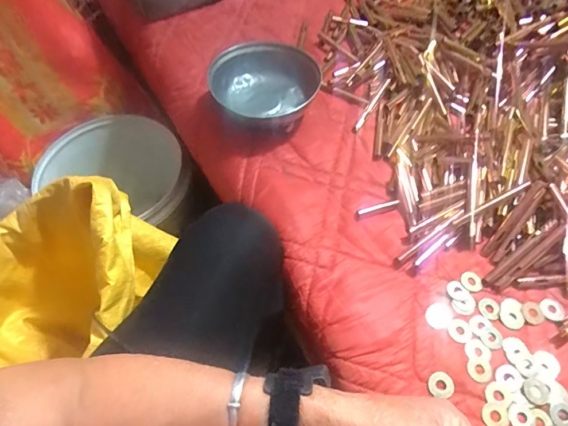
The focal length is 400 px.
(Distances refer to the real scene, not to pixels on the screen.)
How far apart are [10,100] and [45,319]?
418 millimetres

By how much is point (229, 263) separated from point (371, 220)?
0.538ft

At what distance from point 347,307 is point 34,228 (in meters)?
0.43

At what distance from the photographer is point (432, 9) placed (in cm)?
64.1

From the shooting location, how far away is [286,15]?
0.65 metres

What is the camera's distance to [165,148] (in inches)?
34.98

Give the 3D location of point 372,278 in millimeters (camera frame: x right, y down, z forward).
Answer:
(91, 67, 407)

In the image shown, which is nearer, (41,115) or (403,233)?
(403,233)

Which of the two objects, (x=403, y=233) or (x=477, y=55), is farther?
(x=477, y=55)

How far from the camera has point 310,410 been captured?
0.904 ft

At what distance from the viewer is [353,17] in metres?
0.66

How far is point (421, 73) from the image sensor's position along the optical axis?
0.54 m

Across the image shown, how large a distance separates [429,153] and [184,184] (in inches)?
16.13

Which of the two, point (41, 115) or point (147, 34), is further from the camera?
point (41, 115)

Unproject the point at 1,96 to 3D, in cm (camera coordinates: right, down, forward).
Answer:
(-52.1, -21.5, 73.4)

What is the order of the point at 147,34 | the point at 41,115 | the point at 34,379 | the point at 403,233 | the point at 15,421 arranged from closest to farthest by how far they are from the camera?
the point at 15,421, the point at 34,379, the point at 403,233, the point at 147,34, the point at 41,115

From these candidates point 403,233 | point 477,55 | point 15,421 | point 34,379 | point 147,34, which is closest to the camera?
point 15,421

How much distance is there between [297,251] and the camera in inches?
16.65

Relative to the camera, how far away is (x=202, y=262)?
0.42 meters

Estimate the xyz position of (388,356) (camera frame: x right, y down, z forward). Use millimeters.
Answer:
(95, 131, 364)

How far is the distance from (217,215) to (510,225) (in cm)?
30.5

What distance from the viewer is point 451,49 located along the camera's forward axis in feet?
1.85

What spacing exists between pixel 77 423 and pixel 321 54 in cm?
54.5
